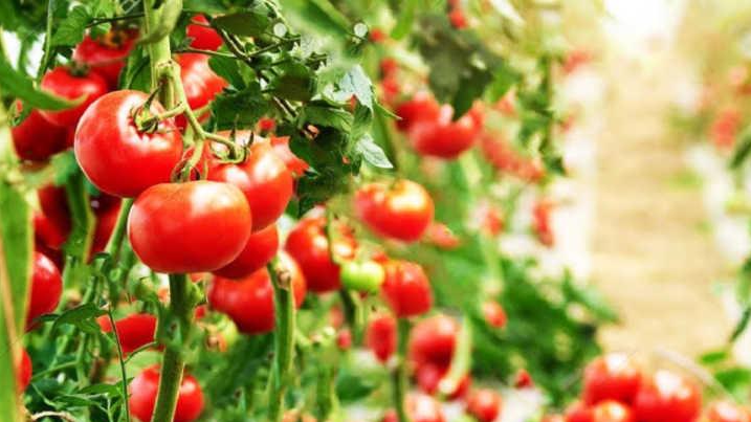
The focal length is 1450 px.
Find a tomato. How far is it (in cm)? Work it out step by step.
Pixel: (190, 226)
Edges: (127, 232), (249, 220)
Apparent span = sqrt((249 - 127)^2 + (232 - 220)^2) = 123 px
Real span ≈ 8.8 cm
Depth = focal length * real span / apparent span = 1450 * 8.8 / 123 = 103.7 cm
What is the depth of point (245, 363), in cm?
143.9
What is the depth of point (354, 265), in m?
1.46
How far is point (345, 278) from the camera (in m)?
1.45
